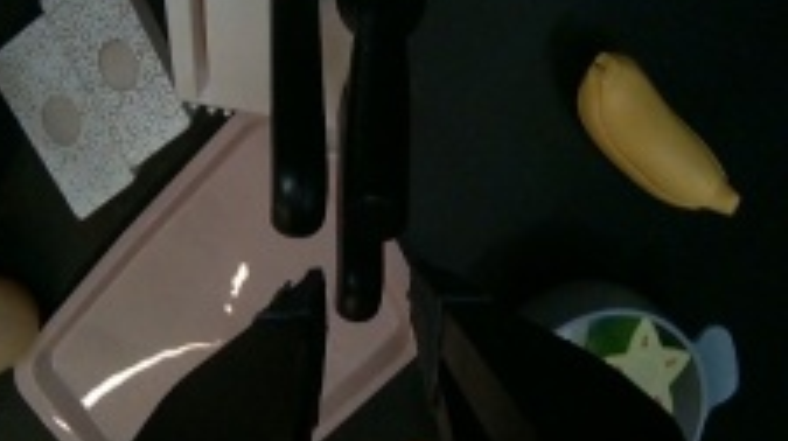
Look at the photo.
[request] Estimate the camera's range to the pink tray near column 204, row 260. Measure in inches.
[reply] 12.5 in, roughly.
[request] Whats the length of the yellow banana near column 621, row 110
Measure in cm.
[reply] Roughly 8.2 cm at its longest.
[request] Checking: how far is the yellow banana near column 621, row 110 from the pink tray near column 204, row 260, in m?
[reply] Looks like 0.228 m.
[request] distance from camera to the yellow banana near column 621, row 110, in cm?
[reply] That's 26.3 cm.
